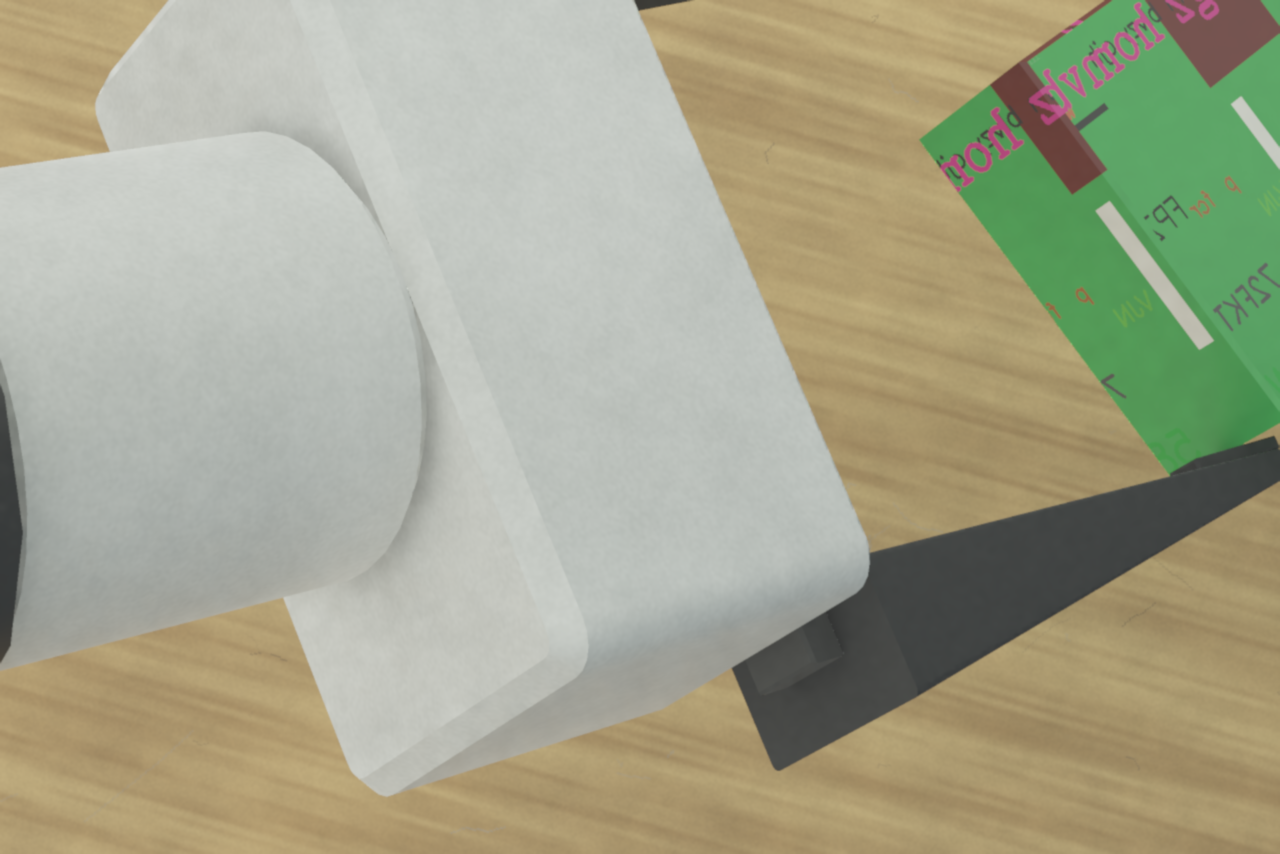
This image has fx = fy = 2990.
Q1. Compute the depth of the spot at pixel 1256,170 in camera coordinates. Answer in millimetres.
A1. 485 millimeters

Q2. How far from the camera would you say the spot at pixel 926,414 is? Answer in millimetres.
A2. 624 millimeters

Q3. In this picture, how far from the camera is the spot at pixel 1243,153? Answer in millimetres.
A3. 485 millimeters

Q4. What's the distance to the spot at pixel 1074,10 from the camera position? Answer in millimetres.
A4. 639 millimeters

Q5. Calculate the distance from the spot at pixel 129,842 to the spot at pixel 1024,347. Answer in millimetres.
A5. 212 millimeters

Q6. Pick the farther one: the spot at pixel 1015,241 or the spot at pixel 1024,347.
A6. the spot at pixel 1024,347

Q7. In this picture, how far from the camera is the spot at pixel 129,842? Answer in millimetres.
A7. 610 millimeters

